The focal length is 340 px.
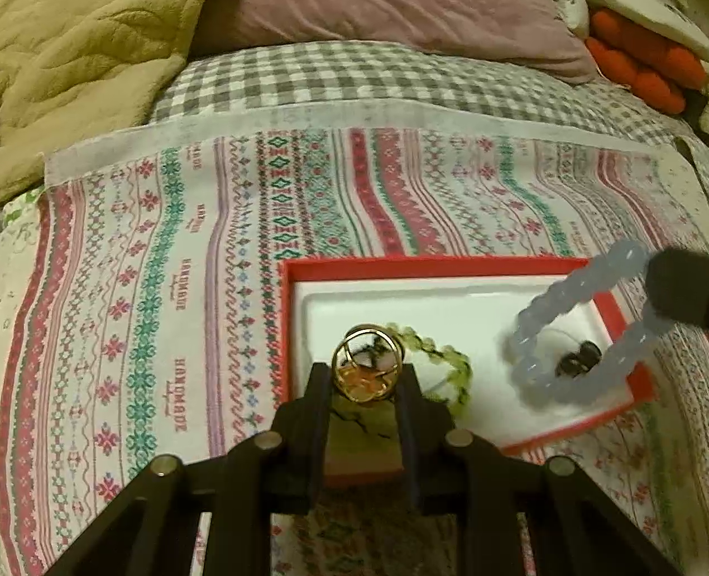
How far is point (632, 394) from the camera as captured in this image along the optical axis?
0.129 meters

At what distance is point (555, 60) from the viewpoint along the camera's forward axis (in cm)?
48.0

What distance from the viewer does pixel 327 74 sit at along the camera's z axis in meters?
0.302

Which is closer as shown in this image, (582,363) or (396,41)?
(582,363)

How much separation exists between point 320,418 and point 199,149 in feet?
0.781

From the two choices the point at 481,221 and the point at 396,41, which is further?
the point at 396,41

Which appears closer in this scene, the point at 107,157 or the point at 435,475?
the point at 435,475

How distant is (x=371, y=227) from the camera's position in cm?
23.3

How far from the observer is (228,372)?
16.6cm

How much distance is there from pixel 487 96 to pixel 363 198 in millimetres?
218

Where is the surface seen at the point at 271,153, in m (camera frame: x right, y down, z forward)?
(-0.066, -0.107, 0.253)

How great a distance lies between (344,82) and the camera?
296mm

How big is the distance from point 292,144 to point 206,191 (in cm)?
7.8

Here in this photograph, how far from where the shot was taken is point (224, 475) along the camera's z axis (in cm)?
6.4

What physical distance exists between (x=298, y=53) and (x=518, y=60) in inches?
16.38

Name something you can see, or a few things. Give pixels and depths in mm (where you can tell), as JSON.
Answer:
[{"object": "red box", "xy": [571, 426], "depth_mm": 111}, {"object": "green bracelet", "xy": [456, 365]}, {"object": "gold ring", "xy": [368, 365]}]

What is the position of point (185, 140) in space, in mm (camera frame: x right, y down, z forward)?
(-138, -120, 237)

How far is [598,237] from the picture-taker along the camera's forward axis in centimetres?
25.1
